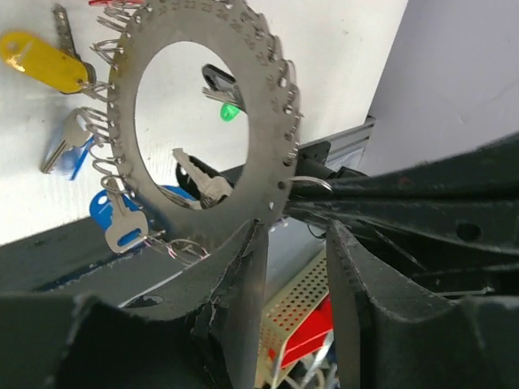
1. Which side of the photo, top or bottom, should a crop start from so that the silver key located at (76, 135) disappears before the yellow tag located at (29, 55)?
Bottom.
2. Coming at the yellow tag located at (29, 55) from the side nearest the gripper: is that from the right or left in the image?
Right.
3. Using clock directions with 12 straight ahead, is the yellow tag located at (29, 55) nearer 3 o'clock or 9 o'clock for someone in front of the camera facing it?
3 o'clock.
